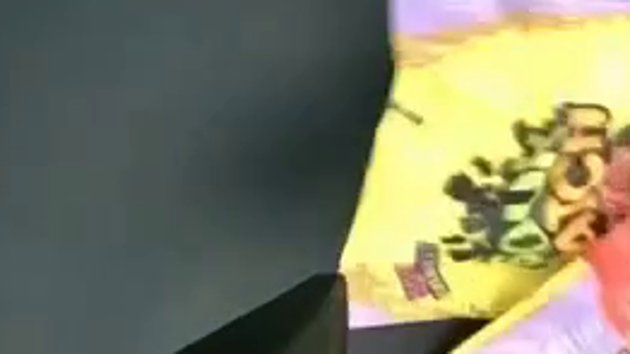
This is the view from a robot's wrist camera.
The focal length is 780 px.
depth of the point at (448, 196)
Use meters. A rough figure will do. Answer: 0.13
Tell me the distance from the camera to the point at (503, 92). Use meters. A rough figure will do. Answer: 0.12
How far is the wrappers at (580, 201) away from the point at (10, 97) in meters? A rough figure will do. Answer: 0.10
